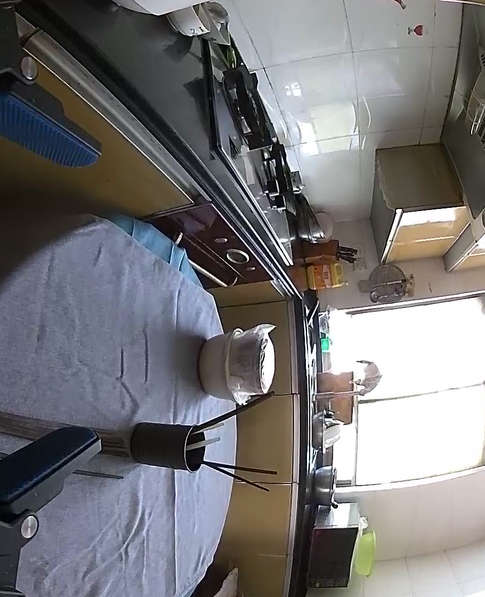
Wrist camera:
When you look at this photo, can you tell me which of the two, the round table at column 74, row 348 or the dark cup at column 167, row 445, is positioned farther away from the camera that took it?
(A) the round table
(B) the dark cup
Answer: B
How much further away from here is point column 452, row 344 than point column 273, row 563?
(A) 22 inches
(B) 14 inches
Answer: A
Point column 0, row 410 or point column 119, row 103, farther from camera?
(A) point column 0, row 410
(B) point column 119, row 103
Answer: B
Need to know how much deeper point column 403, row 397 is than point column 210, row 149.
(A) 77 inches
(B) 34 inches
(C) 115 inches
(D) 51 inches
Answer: D
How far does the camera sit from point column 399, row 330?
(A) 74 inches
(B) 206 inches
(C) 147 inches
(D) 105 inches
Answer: A
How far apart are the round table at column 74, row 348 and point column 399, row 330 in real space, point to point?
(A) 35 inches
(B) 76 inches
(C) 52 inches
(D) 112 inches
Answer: B
